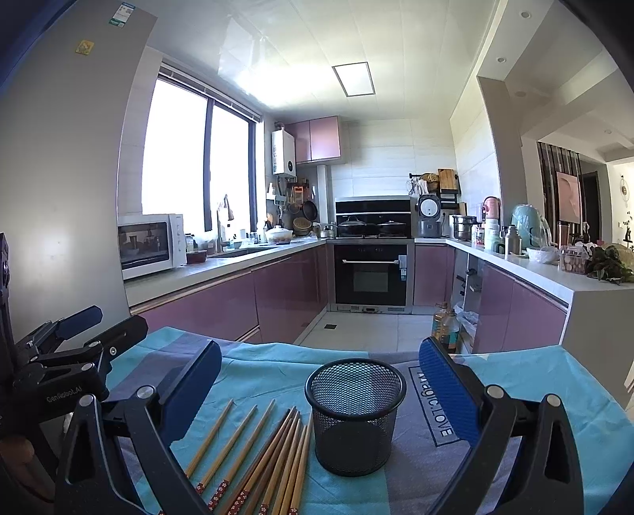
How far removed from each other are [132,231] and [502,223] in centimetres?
215.2

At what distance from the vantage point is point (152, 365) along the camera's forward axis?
1.115 feet

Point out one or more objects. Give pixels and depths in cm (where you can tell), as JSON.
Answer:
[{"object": "white microwave", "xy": [151, 244], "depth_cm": 81.6}, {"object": "tall window", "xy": [198, 159]}, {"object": "chopsticks", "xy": [245, 447], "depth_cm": 20.1}, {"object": "flat ceiling light", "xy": [354, 79], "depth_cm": 163.8}, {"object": "cup", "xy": [355, 414]}, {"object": "cabinets", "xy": [222, 309], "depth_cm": 98.0}]

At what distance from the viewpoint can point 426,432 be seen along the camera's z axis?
8.44 inches

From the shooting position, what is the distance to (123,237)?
2.236 feet

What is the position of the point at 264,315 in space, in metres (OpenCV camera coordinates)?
(-0.312, 0.234, 1.346)

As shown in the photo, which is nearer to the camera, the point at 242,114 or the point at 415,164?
the point at 242,114

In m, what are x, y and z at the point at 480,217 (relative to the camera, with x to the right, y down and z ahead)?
(1.314, -0.466, 1.629)

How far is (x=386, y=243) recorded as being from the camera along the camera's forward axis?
234.4cm

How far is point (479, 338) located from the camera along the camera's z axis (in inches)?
46.42

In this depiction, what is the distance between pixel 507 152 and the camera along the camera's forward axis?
122.0 cm

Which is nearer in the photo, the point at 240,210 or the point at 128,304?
the point at 128,304

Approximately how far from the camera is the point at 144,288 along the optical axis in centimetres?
63.3

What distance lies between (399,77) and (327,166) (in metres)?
1.481

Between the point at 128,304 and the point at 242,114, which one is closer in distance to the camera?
the point at 128,304

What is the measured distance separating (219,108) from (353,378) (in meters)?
2.412

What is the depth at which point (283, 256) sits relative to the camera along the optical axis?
1.607 metres

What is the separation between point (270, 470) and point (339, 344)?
5.928ft
